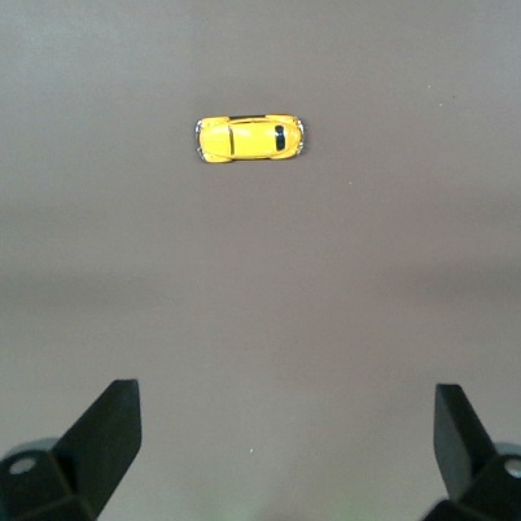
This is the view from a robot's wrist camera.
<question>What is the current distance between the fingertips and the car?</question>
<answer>0.376 meters</answer>
